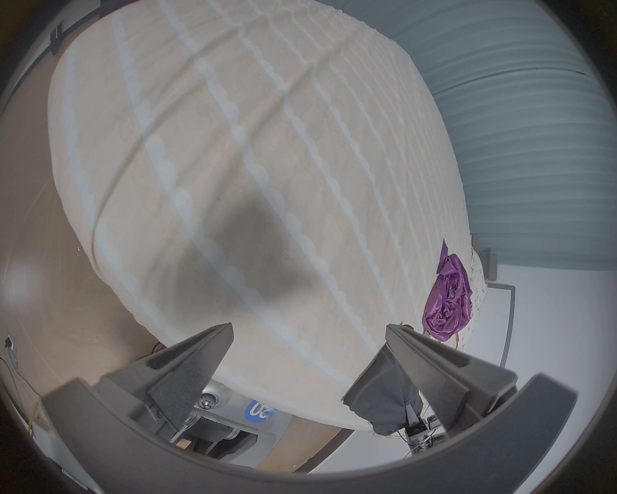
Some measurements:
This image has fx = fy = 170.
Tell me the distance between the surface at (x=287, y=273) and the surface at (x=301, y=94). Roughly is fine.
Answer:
Close to 22 centimeters.
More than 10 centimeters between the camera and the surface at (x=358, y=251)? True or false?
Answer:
True.
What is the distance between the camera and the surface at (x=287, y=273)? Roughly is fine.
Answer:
It's roughly 17 centimeters from the lens.
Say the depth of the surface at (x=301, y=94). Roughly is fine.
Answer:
I'd estimate 16 centimeters.
